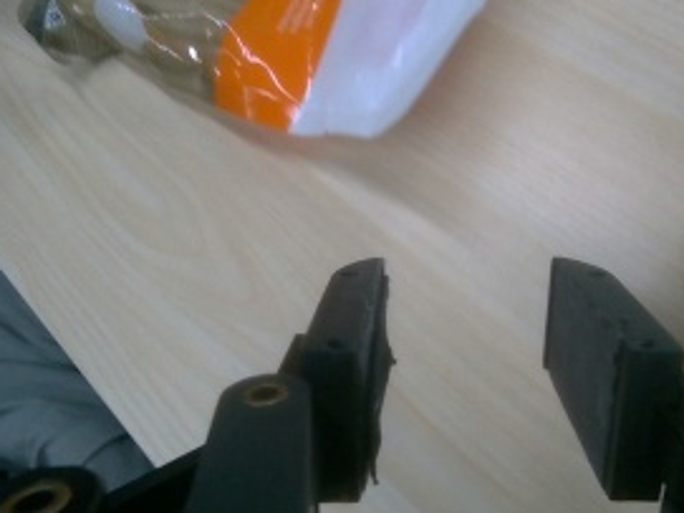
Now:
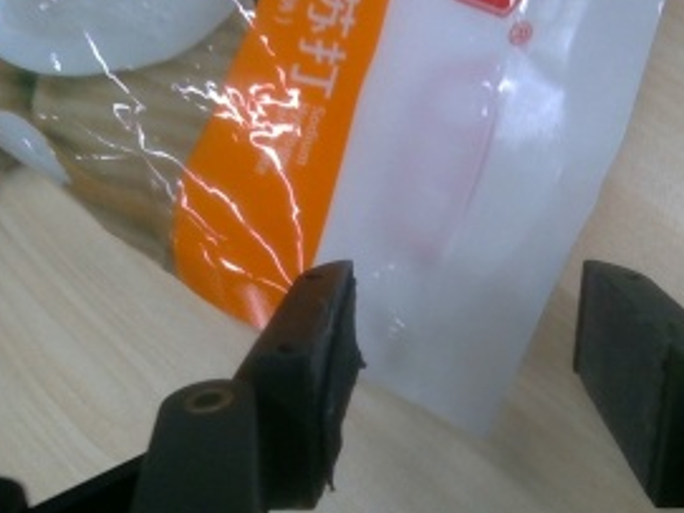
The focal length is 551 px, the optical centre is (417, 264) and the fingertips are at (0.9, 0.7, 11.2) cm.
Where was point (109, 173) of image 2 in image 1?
[178, 28]
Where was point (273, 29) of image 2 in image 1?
out of view
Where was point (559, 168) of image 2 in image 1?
out of view
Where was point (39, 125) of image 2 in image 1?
out of view
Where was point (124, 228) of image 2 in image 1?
[179, 74]
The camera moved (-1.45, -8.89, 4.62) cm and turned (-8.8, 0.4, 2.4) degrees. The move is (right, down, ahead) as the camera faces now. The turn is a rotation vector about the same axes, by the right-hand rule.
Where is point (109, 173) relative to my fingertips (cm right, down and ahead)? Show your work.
Match in image 1: (178, 28)
Lens distortion: small
Without the rotation = (178, 28) rotated by (8.8, -0.4, -2.4) degrees = (141, -69)
Shift in y = -69 − 173 = -242 px
Pixels from centre = -69 − 264 = -333 px
Depth = (focal length × move down − pixels from centre × move ahead) / shift = (551 × (-8.89) − (-333) × 4.62) / (-242) = (-4898.39 − (-1538.46)) / (-242) = -3359.93 / (-242) = 13.9 cm
Right of the camera = (x − centre x) × depth / focal length = (109 − 417) × 13.9 / 551 = -7.8 cm
Down from the camera = (y − centre y) × depth / focal length = (173 − 264) × 13.9 / 551 = -2.3 cm
Offset = (right, down, depth) − fingertips = (-7.8, -2.3, 13.9) − (0.9, 0.7, 11.2) = (-8.7, -3.0, 2.7) cm
Between the fingers? no
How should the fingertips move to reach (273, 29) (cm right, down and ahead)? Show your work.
Match in image 1: out of view, so can't triangulate
Depth ≈ 13.1 cm
Right of the camera = (x − centre x) × depth / focal length = (273 − 417) × 13.1 / 551 = -3.4 cm
Down from the camera = (y − centre y) × depth / focal length = (29 − 264) × 13.1 / 551 = -5.6 cm
Offset = (right, down, depth) − fingertips = (-3.4, -5.6, 13.1) − (0.9, 0.7, 11.2) = (-4.3, -6.3, 1.9) cm
Between the fingers? no
